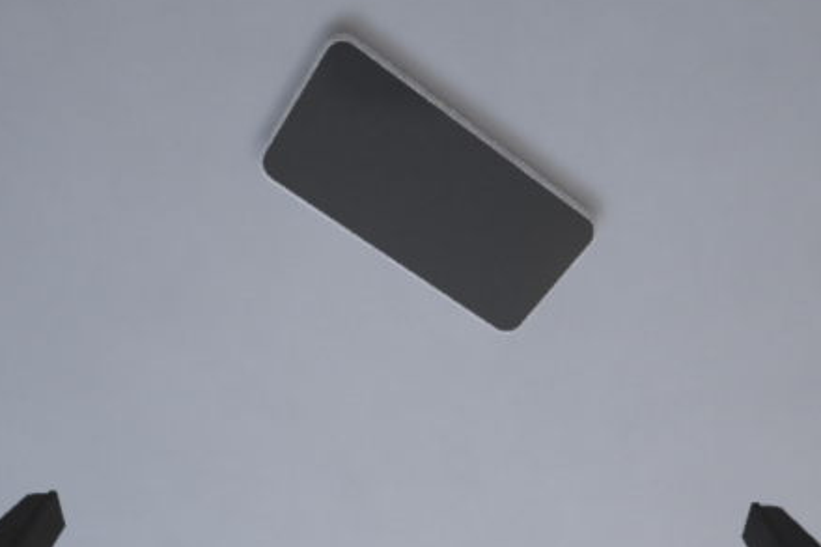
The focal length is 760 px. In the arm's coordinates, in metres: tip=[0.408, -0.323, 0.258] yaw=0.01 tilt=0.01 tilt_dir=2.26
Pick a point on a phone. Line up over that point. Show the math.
Phone: at (424, 187)
Spot straight below the gripper: (414, 163)
Error right in the image: about 0.005 m
Error up in the image: about -0.011 m
Image right, in the arm's axes = (cos(yaw), sin(yaw)) = (cos(0.01), sin(0.01)) = (1.000, 0.010)
Image up, in the arm's axes = (-sin(yaw), cos(yaw)) = (-0.010, 1.000)
Move = error right * image right + error up * image up = 0.005 * (1.000, 0.010) + (-0.011) * (-0.010, 1.000) = (0.005, -0.011) m
Goal = tip + move = (0.408, -0.323) + (0.005, -0.011) = (0.413, -0.334) m
Distance to move = sqrt(0.005^2 + (-0.011)^2) = 0.012 m
Lined up already (within 0.02 m)? 0.012 < 0.02, so yes
